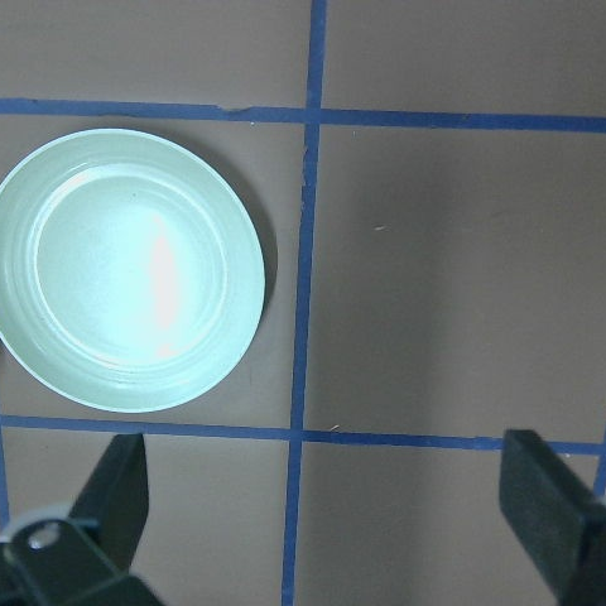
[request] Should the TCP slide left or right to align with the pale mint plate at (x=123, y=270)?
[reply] left
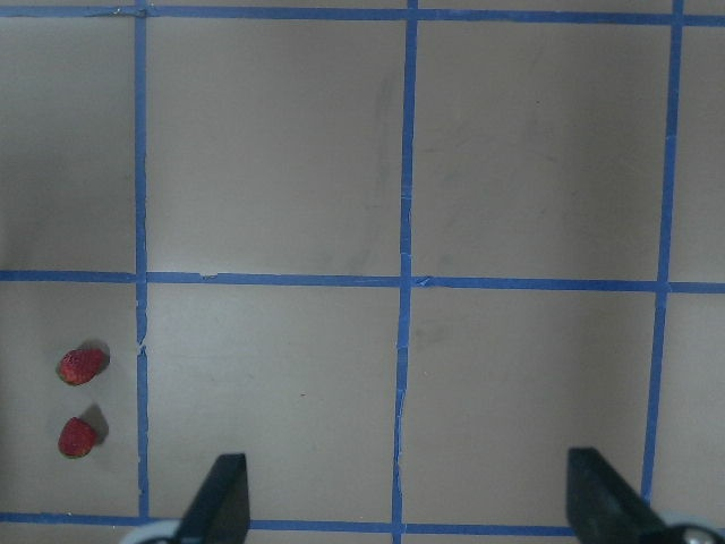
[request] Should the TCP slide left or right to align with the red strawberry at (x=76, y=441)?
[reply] left
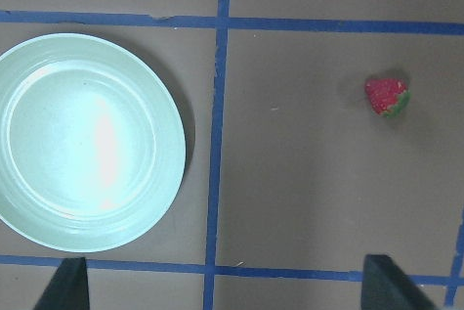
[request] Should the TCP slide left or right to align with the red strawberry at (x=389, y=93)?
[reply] right
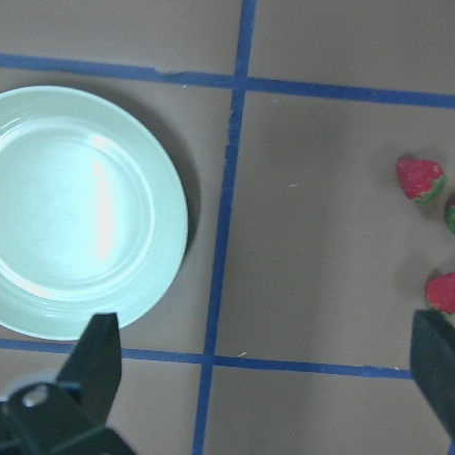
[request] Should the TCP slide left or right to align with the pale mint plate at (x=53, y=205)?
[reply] left
